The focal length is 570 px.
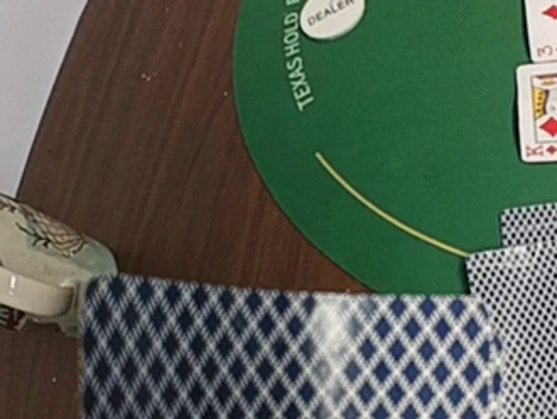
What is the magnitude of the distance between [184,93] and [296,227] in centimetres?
16.0

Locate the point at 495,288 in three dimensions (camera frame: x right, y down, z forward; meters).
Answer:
(0.103, 0.036, 0.253)

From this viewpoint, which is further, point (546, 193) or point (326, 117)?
point (326, 117)

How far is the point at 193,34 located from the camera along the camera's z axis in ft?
1.465

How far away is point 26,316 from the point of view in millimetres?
332

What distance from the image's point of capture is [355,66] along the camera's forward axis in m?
0.347

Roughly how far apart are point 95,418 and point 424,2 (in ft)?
1.097

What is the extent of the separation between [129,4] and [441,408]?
0.531 metres

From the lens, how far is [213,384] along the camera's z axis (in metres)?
0.068

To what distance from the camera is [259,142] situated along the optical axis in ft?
1.202

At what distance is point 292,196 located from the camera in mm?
338

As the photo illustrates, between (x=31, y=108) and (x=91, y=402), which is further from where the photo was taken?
(x=31, y=108)

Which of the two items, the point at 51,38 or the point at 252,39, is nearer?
the point at 252,39

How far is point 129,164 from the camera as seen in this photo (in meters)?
0.431

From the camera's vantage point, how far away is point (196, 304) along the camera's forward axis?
0.231ft

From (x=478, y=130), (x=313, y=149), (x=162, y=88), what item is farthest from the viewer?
(x=162, y=88)

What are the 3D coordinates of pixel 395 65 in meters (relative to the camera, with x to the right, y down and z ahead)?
(0.070, -0.088, 0.333)

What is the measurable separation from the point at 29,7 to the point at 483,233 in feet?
1.599

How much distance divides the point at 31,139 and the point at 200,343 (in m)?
0.527

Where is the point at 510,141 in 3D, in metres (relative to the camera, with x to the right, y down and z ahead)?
(0.121, -0.038, 0.280)

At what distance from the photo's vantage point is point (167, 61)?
0.451 m

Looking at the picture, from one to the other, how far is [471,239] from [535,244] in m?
0.033

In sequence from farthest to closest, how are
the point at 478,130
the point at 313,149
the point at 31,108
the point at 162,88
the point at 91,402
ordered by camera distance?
the point at 31,108 > the point at 162,88 > the point at 313,149 > the point at 478,130 > the point at 91,402
